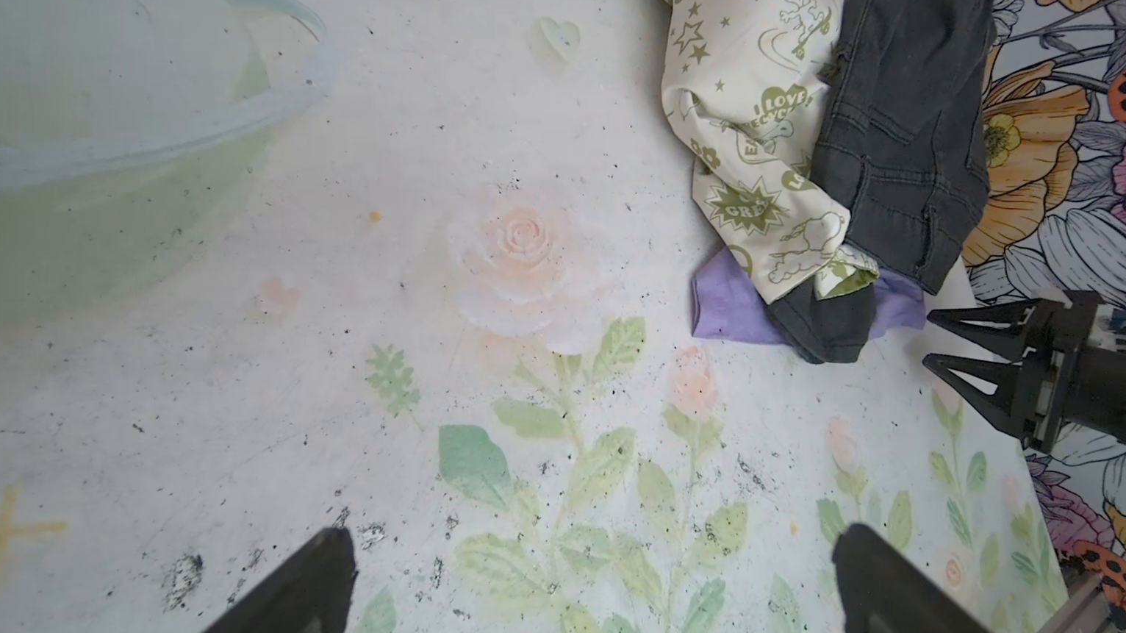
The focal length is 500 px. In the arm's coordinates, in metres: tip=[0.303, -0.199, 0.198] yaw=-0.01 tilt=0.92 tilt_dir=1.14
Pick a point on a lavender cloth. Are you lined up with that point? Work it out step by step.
Lavender cloth: at (729, 312)
Where the gripper would land if it went straight down: (414, 506)
Gap right in the image ≈ 0.211 m
Gap up in the image ≈ 0.119 m
Image right, in the arm's axes = (cos(yaw), sin(yaw)) = (cos(-0.01), sin(-0.01)) = (1.000, -0.010)
Image up, in the arm's axes = (-sin(yaw), cos(yaw)) = (0.010, 1.000)
Move = gap right × image right + gap up × image up = 0.211 × (1.000, -0.010) + 0.119 × (0.010, 1.000) = (0.212, 0.117) m
New position = tip + move = (0.303, -0.199) + (0.212, 0.117) = (0.515, -0.082) m
Distance to move = √(0.212² + 0.117²) = 0.242 m
Lined up (within 0.02 m)? 0.242 ≥ 0.02, so no
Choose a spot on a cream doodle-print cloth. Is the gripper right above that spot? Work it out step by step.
Cream doodle-print cloth: at (754, 29)
Where the gripper would land if it went straight down: (414, 506)
Gap right in the image ≈ 0.177 m
Gap up in the image ≈ 0.285 m
Image right, in the arm's axes = (cos(yaw), sin(yaw)) = (cos(-0.01), sin(-0.01)) = (1.000, -0.010)
Image up, in the arm's axes = (-sin(yaw), cos(yaw)) = (0.010, 1.000)
Move = gap right × image right + gap up × image up = 0.177 × (1.000, -0.010) + 0.285 × (0.010, 1.000) = (0.180, 0.283) m
New position = tip + move = (0.303, -0.199) + (0.180, 0.283) = (0.483, 0.084) m
Distance to move = √(0.180² + 0.283²) = 0.335 m
Lined up (within 0.02 m)? 0.335 ≥ 0.02, so no
